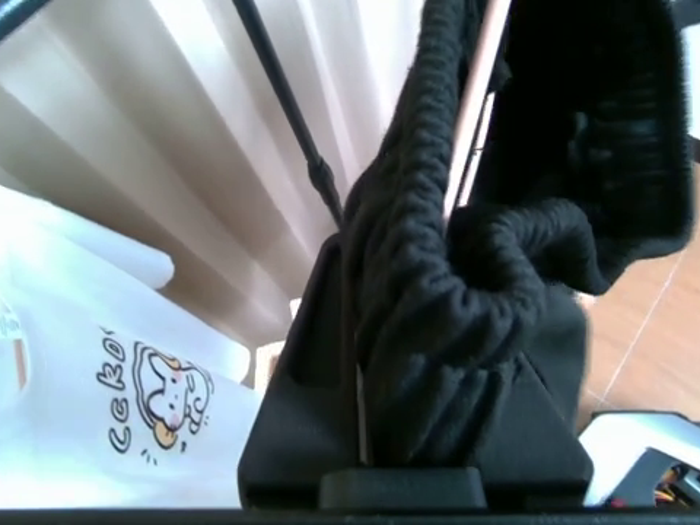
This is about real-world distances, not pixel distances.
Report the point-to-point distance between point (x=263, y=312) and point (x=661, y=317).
1.08 m
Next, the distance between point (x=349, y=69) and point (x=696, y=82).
0.96 m
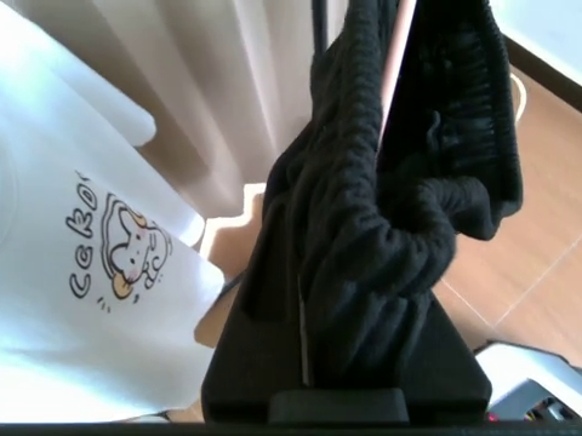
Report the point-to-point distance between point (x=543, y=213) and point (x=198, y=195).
1.12 m
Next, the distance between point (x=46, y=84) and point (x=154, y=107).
0.29 m
